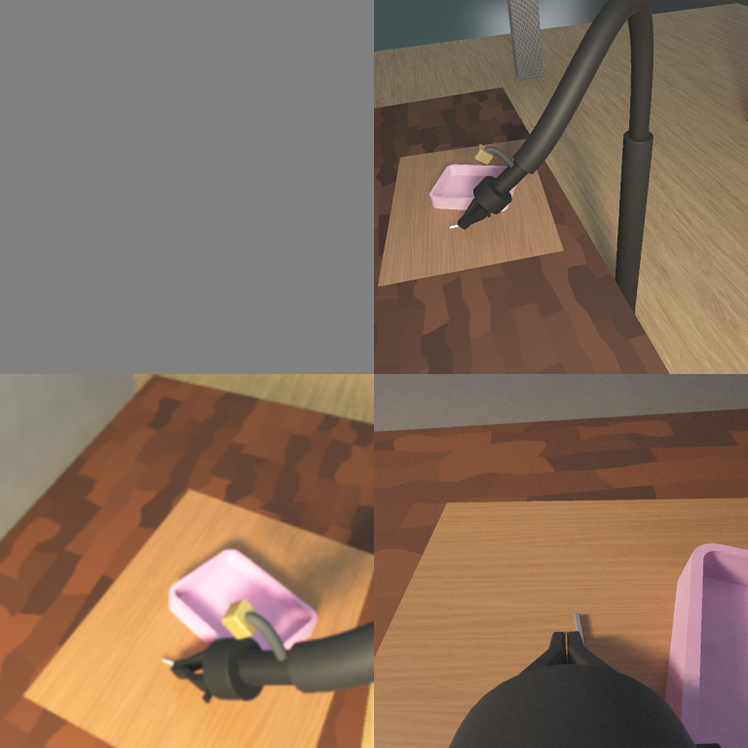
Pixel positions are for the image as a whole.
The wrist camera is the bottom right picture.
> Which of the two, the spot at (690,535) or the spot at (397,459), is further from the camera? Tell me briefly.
The spot at (397,459), I'd say.
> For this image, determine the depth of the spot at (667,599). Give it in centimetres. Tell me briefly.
Looks like 20.3 centimeters.
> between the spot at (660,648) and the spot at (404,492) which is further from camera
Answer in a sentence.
That would be the spot at (404,492).
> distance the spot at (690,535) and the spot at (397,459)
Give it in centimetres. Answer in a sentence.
It's about 38.3 centimeters.
